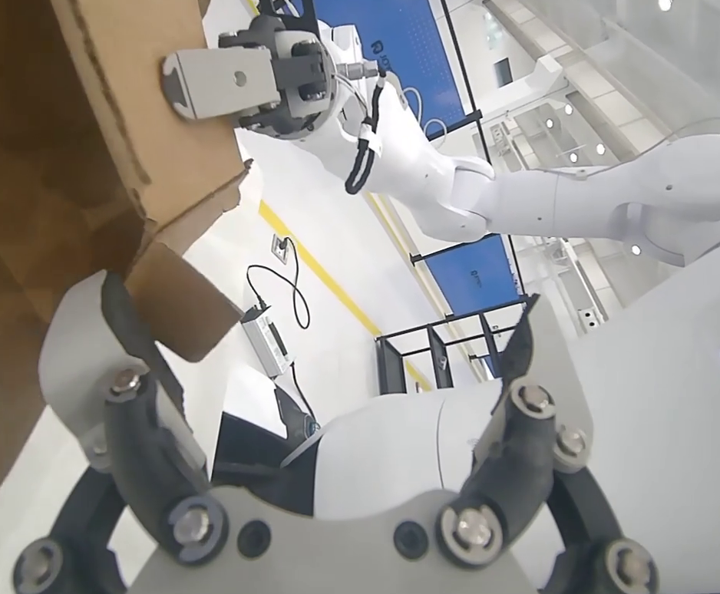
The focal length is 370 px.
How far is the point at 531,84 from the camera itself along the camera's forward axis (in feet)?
15.833

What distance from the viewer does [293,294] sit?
1.792m

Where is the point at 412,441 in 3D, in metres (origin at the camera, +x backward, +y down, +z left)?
(-0.429, 0.165, -0.060)

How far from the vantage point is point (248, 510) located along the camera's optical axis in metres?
0.061

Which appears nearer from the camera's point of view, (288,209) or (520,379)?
(520,379)

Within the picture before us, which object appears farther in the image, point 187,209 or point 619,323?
point 619,323

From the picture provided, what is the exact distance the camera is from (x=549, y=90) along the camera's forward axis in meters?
4.964

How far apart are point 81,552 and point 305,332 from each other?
175.3 centimetres

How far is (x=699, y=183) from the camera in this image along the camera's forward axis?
1.194 ft

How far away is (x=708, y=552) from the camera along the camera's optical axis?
0.243m

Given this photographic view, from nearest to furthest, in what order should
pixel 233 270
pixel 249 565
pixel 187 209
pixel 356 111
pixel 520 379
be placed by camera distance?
pixel 249 565 → pixel 520 379 → pixel 187 209 → pixel 356 111 → pixel 233 270

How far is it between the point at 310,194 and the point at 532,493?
2394 mm

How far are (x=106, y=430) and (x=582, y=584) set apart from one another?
0.092 m

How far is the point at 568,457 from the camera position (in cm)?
8.0

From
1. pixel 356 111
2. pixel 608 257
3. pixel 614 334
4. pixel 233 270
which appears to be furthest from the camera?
pixel 608 257

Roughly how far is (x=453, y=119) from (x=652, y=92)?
124.68 inches

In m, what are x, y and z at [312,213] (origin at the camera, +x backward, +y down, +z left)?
(-2.261, -0.518, 0.299)

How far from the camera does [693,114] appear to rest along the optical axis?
3952mm

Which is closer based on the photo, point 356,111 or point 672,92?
point 356,111

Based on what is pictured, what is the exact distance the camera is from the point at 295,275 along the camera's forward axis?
1865 mm

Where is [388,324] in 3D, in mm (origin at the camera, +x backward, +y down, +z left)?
(-3020, 219, -231)

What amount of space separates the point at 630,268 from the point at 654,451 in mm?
5575

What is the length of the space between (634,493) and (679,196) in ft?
0.978
